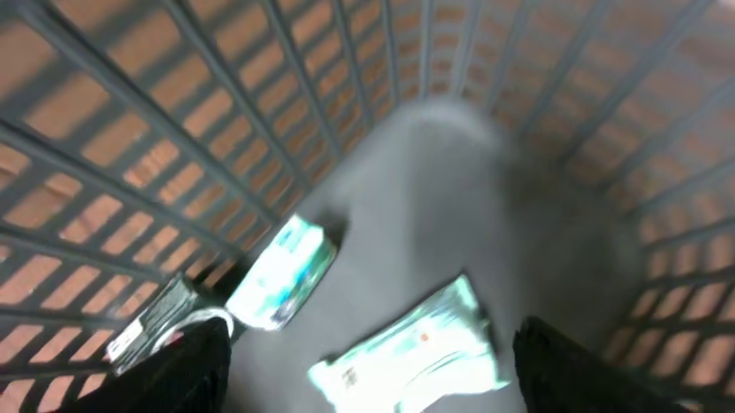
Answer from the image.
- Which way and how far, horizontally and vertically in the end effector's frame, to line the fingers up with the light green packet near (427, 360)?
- right 4.0 cm and down 13.2 cm
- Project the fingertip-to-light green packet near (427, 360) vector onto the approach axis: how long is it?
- 10.9 cm
